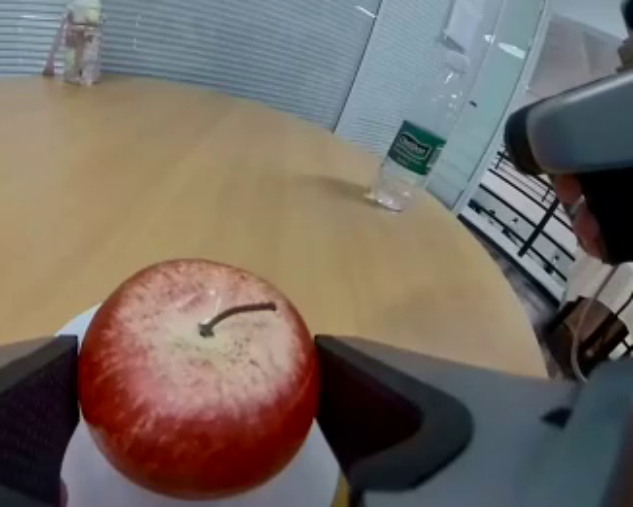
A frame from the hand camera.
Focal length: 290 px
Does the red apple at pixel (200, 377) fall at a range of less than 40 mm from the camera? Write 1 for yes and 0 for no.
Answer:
0
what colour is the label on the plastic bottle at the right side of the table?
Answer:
the label is green.
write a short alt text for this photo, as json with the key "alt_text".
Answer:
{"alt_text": "a gripper's jaws on either side of an apple above a plate on a round table, with bottles further back"}
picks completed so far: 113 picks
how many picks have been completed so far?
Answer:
113 picks have been completed so far.
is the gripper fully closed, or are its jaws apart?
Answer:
the jaws are apart, with one on each side of the fruit.
